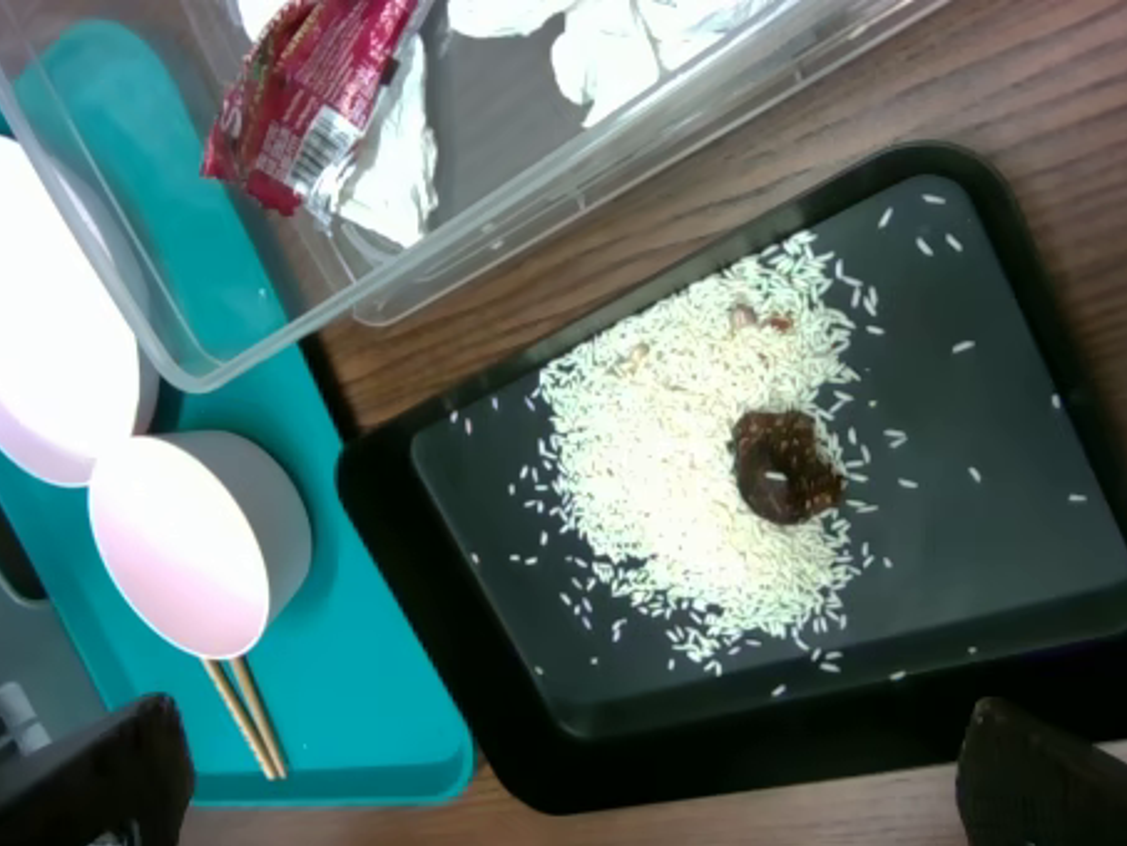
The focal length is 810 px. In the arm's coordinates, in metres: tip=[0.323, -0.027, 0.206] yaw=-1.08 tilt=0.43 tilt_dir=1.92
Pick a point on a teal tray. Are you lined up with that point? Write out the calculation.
Teal tray: pixel (369, 722)
Spot straight below the gripper: (828, 343)
Offset right in the image ≈ -0.221 m
Offset up in the image ≈ -0.241 m
Image right, in the arm's axes = (cos(yaw), sin(yaw)) = (cos(-1.08), sin(-1.08)) = (0.471, -0.882)
Image up, in the arm's axes = (-sin(yaw), cos(yaw)) = (0.882, 0.471)
Move = offset right × image right + offset up × image up = -0.221 × (0.471, -0.882) + (-0.241) × (0.882, 0.471) = (-0.317, 0.081) m
Target = tip + move = (0.323, -0.027) + (-0.317, 0.081) = (0.006, 0.054) m
Length of the move = √((-0.317)² + 0.081²) = 0.327 m
Lined up (within 0.02 m)? 0.327 ≥ 0.02, so no
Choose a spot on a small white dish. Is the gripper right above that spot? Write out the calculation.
Small white dish: pixel (197, 511)
Spot straight below the gripper: (828, 343)
Offset right in the image ≈ -0.296 m
Offset up in the image ≈ -0.114 m
Image right, in the arm's axes = (cos(yaw), sin(yaw)) = (cos(-1.08), sin(-1.08)) = (0.471, -0.882)
Image up, in the arm's axes = (-sin(yaw), cos(yaw)) = (0.882, 0.471)
Move = offset right × image right + offset up × image up = -0.296 × (0.471, -0.882) + (-0.114) × (0.882, 0.471) = (-0.240, 0.207) m
Target = tip + move = (0.323, -0.027) + (-0.240, 0.207) = (0.083, 0.180) m
Length of the move = √((-0.240)² + 0.207²) = 0.317 m
Lined up (within 0.02 m)? 0.317 ≥ 0.02, so no
